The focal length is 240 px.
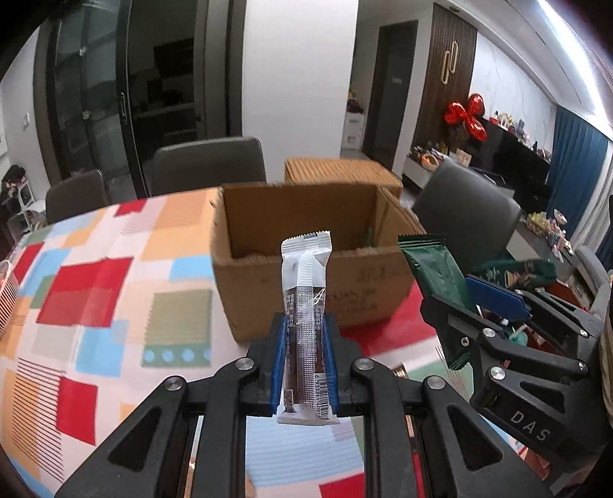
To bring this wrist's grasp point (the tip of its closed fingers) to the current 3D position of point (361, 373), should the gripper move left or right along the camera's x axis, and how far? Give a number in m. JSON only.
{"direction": "right", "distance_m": 0.020}

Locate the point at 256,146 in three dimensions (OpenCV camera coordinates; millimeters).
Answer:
(-147, -356, 660)

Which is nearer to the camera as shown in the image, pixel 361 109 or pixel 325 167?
pixel 325 167

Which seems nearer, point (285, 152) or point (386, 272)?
point (386, 272)

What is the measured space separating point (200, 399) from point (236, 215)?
280 millimetres

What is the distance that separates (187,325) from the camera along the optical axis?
30.0cm

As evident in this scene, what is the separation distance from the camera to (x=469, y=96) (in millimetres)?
1644

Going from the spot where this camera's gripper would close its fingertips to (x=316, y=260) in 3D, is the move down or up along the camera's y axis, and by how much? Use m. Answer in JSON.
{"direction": "up", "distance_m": 0.035}

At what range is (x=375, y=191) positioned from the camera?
0.334 m

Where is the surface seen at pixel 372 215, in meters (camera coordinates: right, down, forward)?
(0.108, -0.071, 0.356)

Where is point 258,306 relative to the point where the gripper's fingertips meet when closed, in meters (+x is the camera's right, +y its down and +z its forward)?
(-0.046, 0.013, 0.107)

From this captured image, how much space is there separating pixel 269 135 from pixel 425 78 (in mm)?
1822

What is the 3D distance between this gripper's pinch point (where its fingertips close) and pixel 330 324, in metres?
0.026

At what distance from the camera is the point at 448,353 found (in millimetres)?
110

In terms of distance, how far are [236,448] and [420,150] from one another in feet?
8.466

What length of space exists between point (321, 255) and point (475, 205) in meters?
0.739

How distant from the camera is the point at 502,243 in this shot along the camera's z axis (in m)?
0.523

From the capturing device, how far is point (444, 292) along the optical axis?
12.7 cm

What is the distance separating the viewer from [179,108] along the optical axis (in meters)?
2.234

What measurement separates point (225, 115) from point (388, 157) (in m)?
2.426

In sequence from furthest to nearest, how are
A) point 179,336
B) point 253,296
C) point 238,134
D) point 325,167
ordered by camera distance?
point 238,134 > point 325,167 > point 179,336 > point 253,296

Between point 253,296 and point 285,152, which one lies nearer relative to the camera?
point 253,296

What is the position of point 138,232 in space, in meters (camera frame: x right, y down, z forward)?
(-0.381, -0.065, 0.442)

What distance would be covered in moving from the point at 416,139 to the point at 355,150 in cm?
139.5

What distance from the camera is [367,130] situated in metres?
3.047

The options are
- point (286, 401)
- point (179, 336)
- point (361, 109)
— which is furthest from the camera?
point (361, 109)

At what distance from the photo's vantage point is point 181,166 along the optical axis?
619 millimetres
